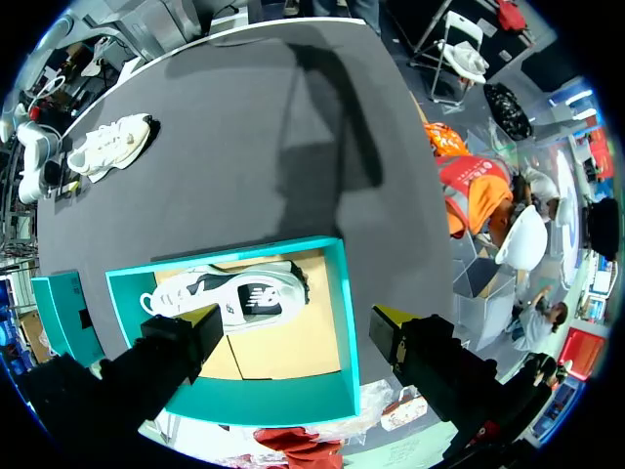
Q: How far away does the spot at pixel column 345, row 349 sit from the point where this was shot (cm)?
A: Close to 27.1 cm.
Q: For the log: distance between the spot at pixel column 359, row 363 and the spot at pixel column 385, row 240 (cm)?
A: That's roughly 26.7 cm.
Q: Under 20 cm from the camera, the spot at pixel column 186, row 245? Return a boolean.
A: false
